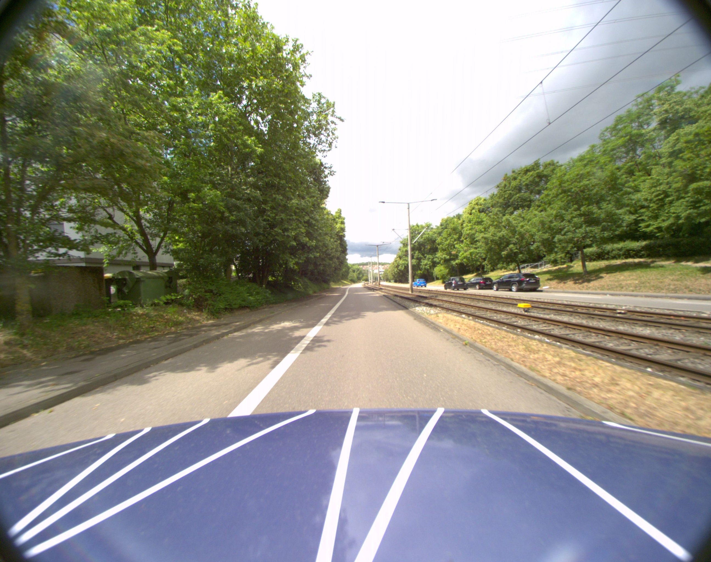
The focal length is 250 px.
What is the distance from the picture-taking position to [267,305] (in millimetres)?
16517

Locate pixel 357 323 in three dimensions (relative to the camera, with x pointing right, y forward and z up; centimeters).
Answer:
(0, 981, -156)

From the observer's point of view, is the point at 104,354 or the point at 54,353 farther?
the point at 104,354

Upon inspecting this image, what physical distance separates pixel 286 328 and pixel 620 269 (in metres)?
29.7

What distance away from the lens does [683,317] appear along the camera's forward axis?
783 centimetres

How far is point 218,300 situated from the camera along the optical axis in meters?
11.2

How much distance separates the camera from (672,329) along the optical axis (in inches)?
256

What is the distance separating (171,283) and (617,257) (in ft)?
121

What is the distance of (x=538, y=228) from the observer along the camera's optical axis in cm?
2256

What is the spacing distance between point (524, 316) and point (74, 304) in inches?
578

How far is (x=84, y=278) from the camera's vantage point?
703 centimetres

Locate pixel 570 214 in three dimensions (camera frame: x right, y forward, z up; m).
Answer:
(17.02, 19.91, 5.55)

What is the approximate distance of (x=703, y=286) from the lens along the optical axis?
1329 cm

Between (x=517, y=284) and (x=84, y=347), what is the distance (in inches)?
1010

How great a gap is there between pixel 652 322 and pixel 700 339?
92.4 inches

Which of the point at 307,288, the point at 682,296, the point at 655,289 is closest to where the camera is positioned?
the point at 682,296

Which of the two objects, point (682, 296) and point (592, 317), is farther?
point (682, 296)

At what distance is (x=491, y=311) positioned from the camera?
11.0 metres

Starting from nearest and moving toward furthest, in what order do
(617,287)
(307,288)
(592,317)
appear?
(592,317) < (617,287) < (307,288)

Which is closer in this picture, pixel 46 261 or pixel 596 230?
pixel 46 261

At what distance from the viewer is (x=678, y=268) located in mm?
16002

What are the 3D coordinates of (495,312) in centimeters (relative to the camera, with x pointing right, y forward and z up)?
(590, 1064, -124)

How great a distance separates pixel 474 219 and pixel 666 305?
27.8 meters
